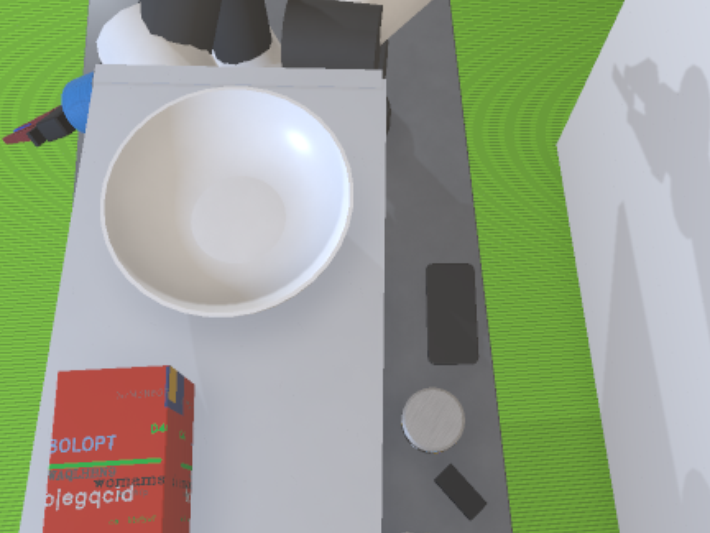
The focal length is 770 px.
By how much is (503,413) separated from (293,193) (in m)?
1.249

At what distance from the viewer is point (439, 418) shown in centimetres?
103.2

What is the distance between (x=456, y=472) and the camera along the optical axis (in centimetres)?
102.0

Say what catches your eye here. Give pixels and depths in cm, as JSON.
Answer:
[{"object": "box", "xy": [461, 492], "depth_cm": 101.2}, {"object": "phone", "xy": [451, 315], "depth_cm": 110.4}, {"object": "bowl", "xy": [227, 201], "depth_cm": 60.8}]

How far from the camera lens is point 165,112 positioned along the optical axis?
0.586 m

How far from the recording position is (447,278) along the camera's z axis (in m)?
1.122

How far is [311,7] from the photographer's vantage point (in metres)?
0.843

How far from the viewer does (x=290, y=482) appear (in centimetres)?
54.3

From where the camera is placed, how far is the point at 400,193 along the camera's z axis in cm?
117.6

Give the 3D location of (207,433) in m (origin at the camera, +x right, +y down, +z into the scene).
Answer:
(-0.104, 0.118, 0.556)

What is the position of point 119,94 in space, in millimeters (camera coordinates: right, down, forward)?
(-195, -142, 645)

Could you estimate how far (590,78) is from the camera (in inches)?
63.91

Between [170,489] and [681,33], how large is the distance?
1046mm
